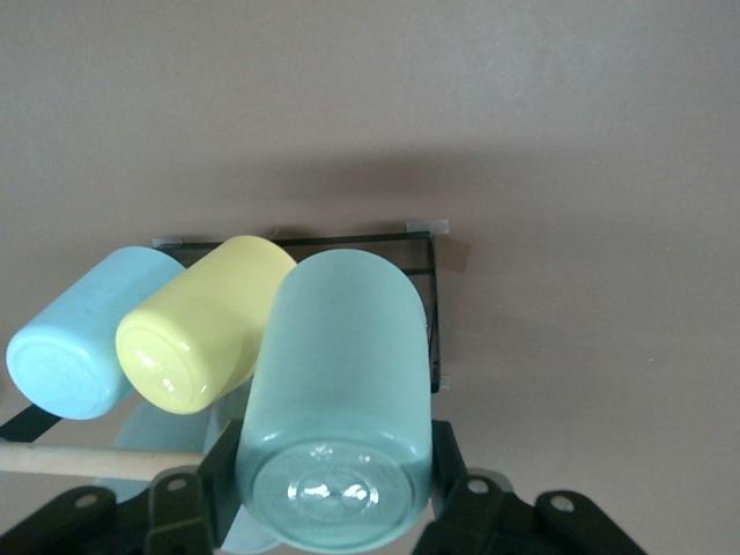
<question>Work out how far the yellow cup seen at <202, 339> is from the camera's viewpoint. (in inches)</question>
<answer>Around 8.4 inches.</answer>
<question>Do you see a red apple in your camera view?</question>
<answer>No, there is no red apple in view.</answer>
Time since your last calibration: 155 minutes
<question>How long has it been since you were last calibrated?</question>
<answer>155 minutes</answer>
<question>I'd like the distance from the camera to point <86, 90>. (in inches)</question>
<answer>Around 12.9 inches.</answer>
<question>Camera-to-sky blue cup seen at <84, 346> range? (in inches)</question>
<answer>Around 8.6 inches.</answer>
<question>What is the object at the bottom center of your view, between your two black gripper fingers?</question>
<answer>It is a light teal cup.</answer>
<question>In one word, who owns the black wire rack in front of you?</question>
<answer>Unknown</answer>
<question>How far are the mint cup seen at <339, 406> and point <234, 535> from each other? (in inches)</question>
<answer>Around 7.1 inches.</answer>
